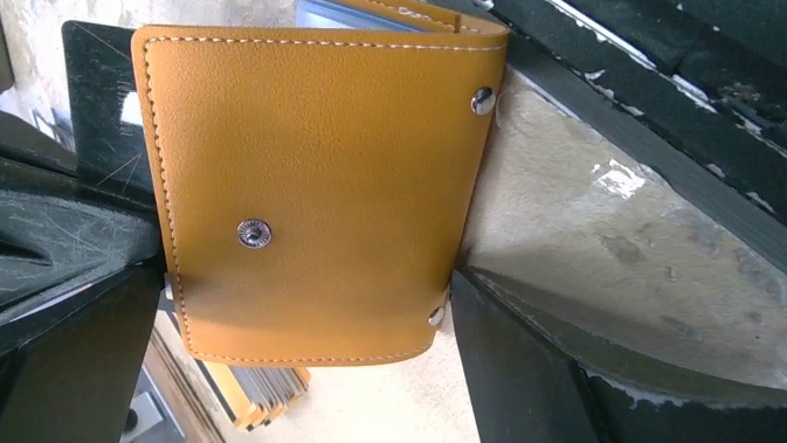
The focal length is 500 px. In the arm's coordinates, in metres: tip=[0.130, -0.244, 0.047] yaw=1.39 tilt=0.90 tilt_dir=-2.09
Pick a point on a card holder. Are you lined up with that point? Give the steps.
Card holder: at (316, 127)
Going straight down, the gripper lands at: (302, 279)
Offset right in the picture ≈ 0.007 m
Offset up in the picture ≈ 0.052 m
Picture right, in the arm's axes = (cos(yaw), sin(yaw)) = (cos(1.39), sin(1.39)) = (0.180, 0.984)
Picture up, in the arm's axes = (-sin(yaw), cos(yaw)) = (-0.984, 0.180)
Move = offset right × picture right + offset up × picture up = 0.007 × (0.180, 0.984) + 0.052 × (-0.984, 0.180) = (-0.050, 0.016) m
Target = tip + move = (0.130, -0.244) + (-0.050, 0.016) = (0.080, -0.228) m
Distance to move = √((-0.050)² + 0.016²) = 0.052 m
Lined up (within 0.02 m)? 0.052 ≥ 0.02, so no
